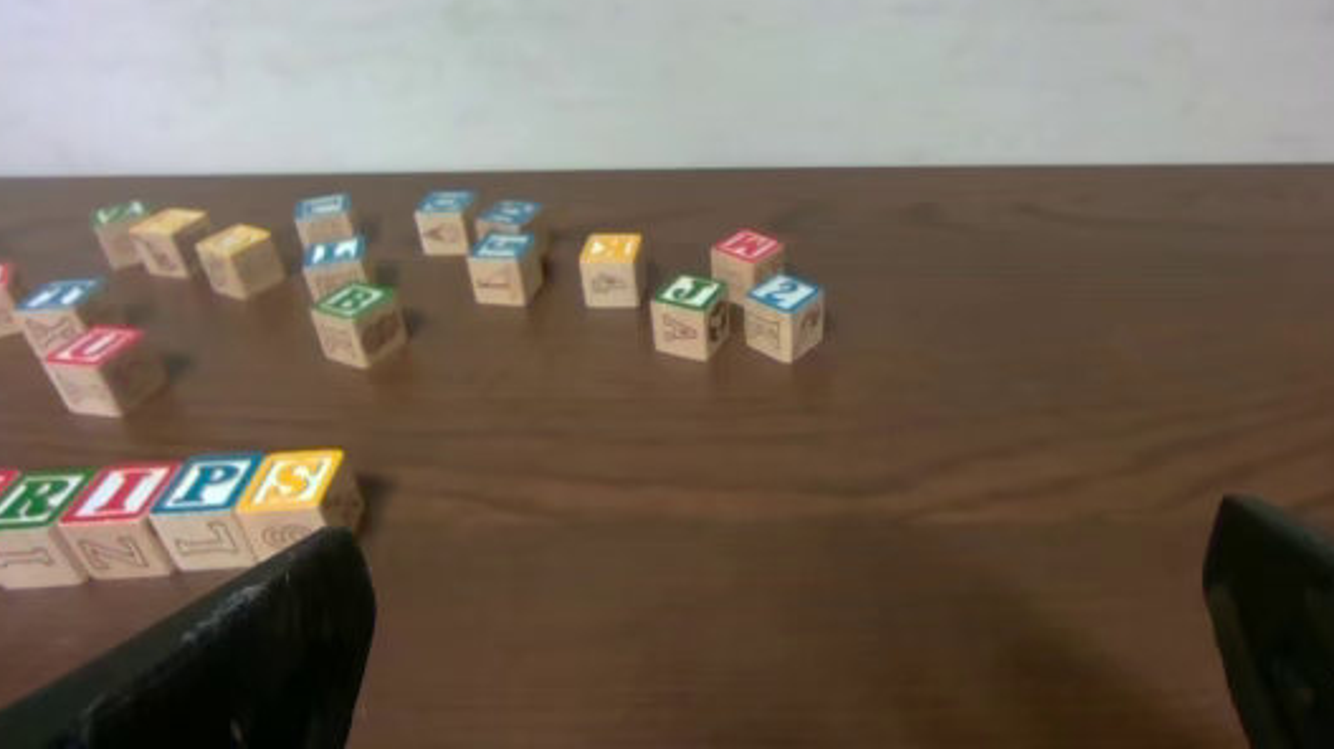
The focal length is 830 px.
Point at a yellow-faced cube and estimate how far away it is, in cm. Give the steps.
Location: (611, 256)
Endpoints: (612, 234), (612, 307)
Size in pixels = 307 - 234 = 73 px
Actual size: about 4.1 cm
Depth = focal length * actual size / size in pixels = 830 * 4.1 / 73 = 46.6 cm
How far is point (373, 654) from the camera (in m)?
0.27
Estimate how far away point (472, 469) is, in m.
0.35
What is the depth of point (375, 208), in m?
0.57
